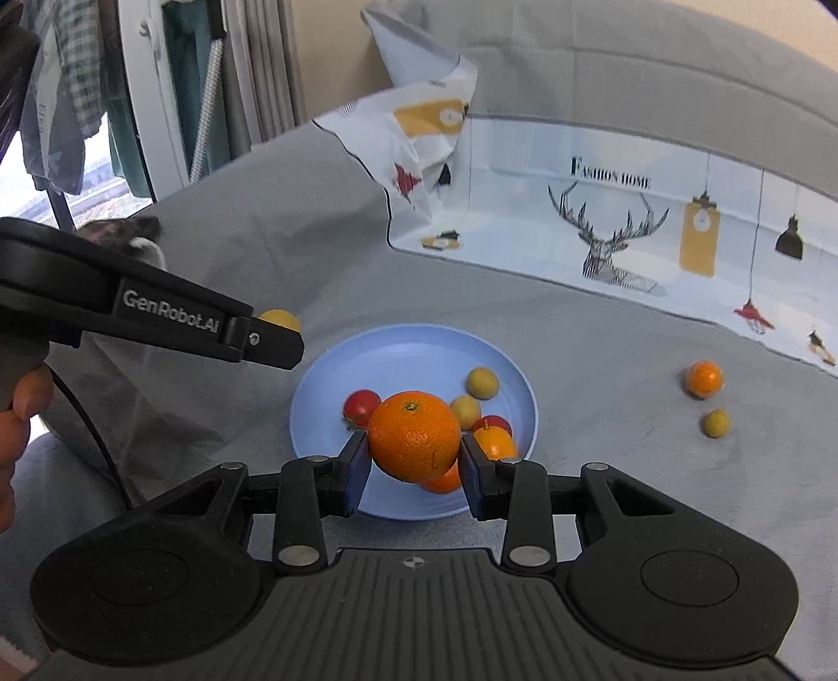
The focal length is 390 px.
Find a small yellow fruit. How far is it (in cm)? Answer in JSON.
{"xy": [481, 384], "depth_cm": 32.5}
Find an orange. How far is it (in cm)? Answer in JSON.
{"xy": [411, 431], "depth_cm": 12.6}
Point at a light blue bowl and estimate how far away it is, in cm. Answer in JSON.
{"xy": [388, 360], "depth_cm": 36.2}
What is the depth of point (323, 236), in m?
0.413
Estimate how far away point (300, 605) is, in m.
0.045
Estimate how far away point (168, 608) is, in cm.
3.8
